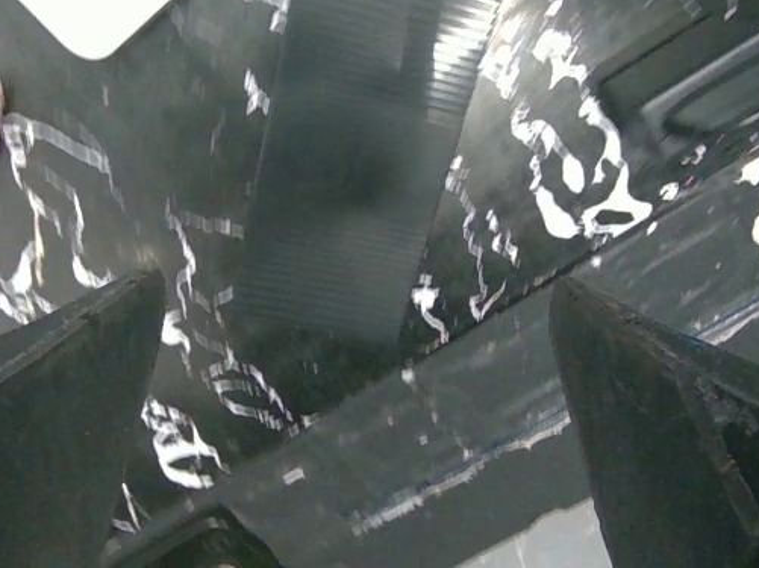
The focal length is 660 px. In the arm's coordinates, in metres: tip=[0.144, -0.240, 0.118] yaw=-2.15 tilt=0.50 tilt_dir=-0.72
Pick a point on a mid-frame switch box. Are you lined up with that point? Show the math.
Mid-frame switch box: pixel (362, 131)
Spot straight below the gripper: (335, 149)
Error right in the picture ≈ 0.009 m
Error up in the picture ≈ 0.007 m
Picture right, in the arm's axes = (cos(yaw), sin(yaw)) = (cos(-2.15), sin(-2.15)) = (-0.547, -0.837)
Picture up, in the arm's axes = (-sin(yaw), cos(yaw)) = (0.837, -0.547)
Move = error right · picture right + error up · picture up = 0.009 · (-0.547, -0.837) + 0.007 · (0.837, -0.547) = (0.001, -0.011) m
Target = tip + move = (0.144, -0.240) + (0.001, -0.011) = (0.145, -0.251) m
Distance to move = √(0.001² + (-0.011)²) = 0.011 m
Lined up (within 0.02 m)? 0.011 < 0.02, so yes
